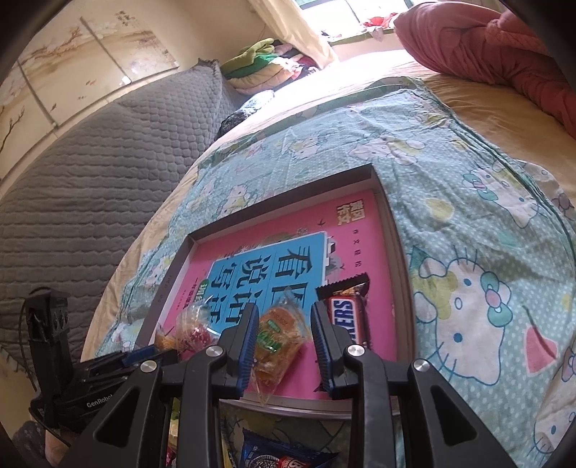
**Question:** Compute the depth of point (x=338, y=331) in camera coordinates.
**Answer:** 0.090 meters

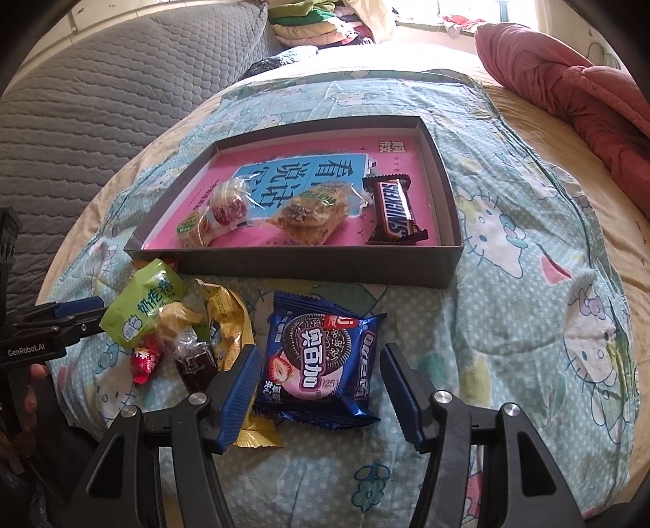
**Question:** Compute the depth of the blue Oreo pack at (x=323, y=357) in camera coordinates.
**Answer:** 0.119 meters

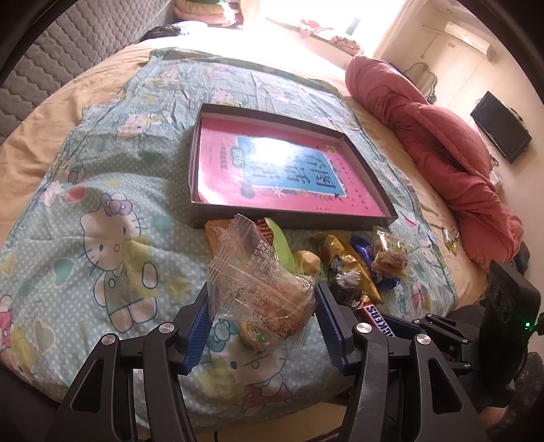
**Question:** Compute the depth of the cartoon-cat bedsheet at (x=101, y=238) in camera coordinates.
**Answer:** 0.155 meters

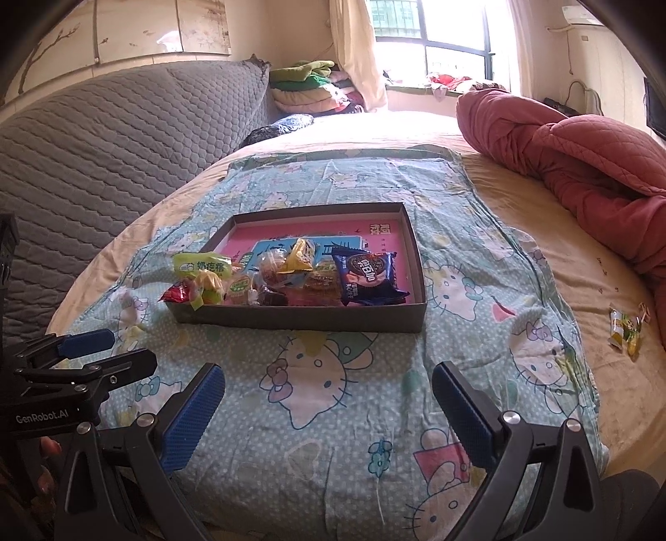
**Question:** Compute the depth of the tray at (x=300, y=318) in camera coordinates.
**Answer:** 0.244 meters

